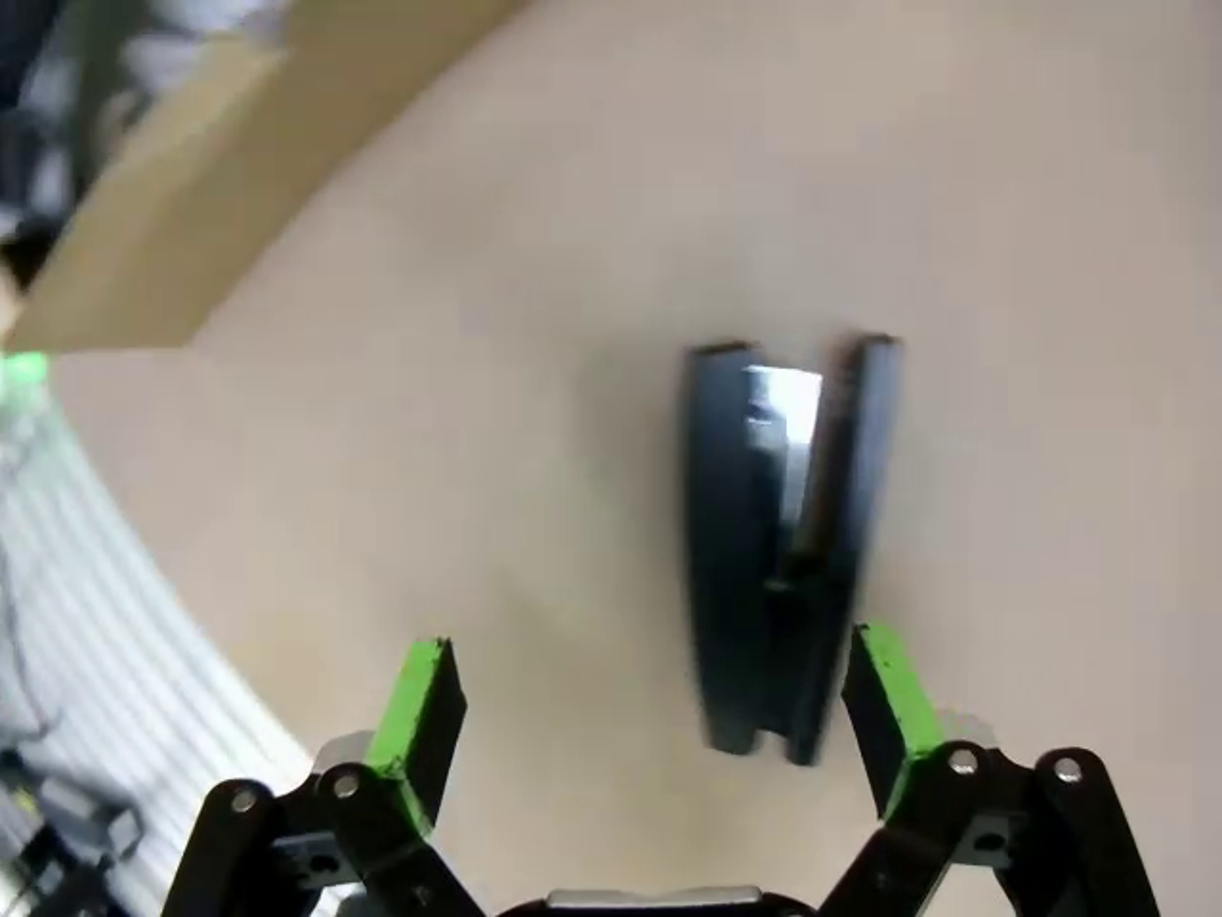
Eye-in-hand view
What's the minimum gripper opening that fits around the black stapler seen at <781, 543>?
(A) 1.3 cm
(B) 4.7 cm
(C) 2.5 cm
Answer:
(B)
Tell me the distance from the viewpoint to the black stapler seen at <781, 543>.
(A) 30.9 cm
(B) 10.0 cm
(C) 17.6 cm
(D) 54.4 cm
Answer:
(C)
